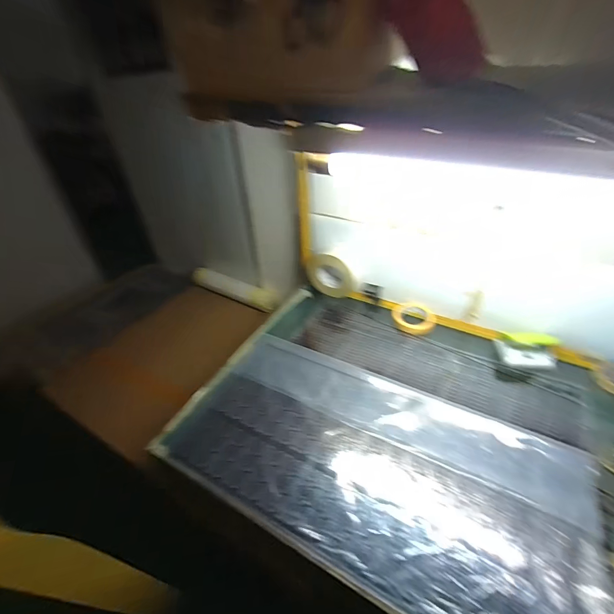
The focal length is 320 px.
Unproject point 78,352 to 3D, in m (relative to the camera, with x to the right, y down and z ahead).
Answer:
(-0.806, 0.161, 1.133)

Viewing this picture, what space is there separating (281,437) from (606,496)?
1.815 ft

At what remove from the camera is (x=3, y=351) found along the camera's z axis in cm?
102.1

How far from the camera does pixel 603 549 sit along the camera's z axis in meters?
0.48

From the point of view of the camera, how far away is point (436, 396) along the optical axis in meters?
0.68

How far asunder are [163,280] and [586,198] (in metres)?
1.70

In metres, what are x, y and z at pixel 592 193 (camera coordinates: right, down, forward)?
(0.692, -0.276, 0.781)

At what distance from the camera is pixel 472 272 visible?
3.830ft

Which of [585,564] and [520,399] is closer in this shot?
[585,564]

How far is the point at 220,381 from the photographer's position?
741 millimetres

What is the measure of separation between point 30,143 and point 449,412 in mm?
2451

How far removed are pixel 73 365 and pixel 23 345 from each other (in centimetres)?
15.2

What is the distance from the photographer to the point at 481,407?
0.68 metres

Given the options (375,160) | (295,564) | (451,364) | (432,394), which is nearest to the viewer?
(295,564)

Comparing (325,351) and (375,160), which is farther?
(375,160)

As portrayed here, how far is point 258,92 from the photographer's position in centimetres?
44.3

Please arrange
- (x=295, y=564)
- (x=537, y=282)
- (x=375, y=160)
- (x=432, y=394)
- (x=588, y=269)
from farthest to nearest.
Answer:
(x=375, y=160) → (x=537, y=282) → (x=588, y=269) → (x=432, y=394) → (x=295, y=564)

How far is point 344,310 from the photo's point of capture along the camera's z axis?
3.187 feet

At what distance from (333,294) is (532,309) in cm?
62.6

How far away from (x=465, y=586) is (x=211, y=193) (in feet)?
4.54

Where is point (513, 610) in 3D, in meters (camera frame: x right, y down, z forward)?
(0.273, 0.401, 0.425)

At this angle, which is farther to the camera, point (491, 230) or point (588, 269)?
point (491, 230)

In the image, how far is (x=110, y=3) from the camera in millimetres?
1179
